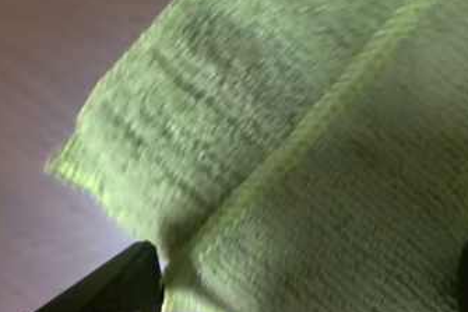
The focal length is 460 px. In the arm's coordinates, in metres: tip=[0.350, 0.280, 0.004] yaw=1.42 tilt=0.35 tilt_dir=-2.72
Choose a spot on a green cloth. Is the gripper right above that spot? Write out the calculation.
Green cloth: pixel (442, 63)
Where the gripper would land: (310, 255)
Error right in the image ≈ 0.028 m
Error up in the image ≈ 0.044 m
Image right, in the arm's axes = (cos(yaw), sin(yaw)) = (cos(1.42), sin(1.42)) = (0.150, 0.989)
Image up, in the arm's axes = (-sin(yaw), cos(yaw)) = (-0.989, 0.150)
Move = error right × image right + error up × image up = 0.028 × (0.150, 0.989) + 0.044 × (-0.989, 0.150) = (-0.039, 0.034) m
Goal = tip + move = (0.350, 0.280) + (-0.039, 0.034) = (0.311, 0.314) m
Length of the move = √((-0.039)² + 0.034²) = 0.052 m
Lined up (within 0.02 m)? 0.052 ≥ 0.02, so no
